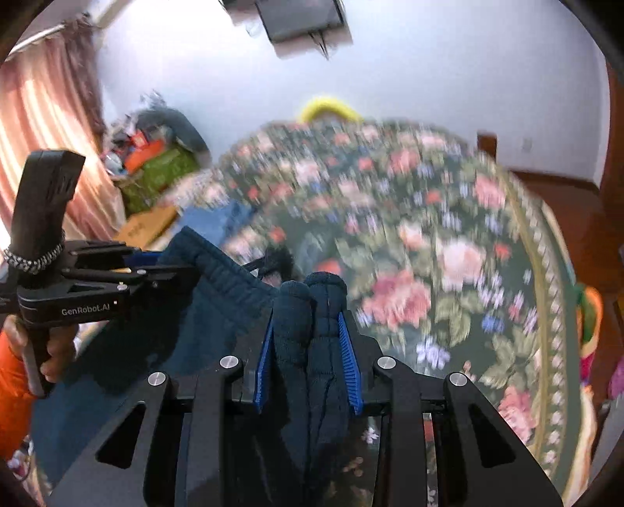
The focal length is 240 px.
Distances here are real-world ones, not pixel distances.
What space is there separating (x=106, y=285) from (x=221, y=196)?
48.9 cm

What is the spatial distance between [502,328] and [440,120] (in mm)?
1340

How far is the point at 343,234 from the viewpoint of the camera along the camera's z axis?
0.26 meters

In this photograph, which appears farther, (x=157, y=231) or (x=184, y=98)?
(x=184, y=98)

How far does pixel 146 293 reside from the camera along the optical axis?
13.2cm

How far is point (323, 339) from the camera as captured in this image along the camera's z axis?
10.7 cm

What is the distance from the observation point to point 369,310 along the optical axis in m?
0.21

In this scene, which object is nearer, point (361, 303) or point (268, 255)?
point (361, 303)

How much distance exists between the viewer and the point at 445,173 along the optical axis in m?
0.30

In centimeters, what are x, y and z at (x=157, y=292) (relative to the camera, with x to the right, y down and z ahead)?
(-10.3, 2.3, 14.4)

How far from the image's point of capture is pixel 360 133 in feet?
1.65

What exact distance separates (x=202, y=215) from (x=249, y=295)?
1.361 feet

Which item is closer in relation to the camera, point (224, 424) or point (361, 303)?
point (224, 424)

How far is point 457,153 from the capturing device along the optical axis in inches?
12.33

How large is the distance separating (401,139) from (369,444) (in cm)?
46.9

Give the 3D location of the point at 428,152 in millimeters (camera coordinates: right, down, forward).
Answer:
(205, -180, 339)

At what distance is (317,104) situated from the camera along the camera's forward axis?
1153 mm
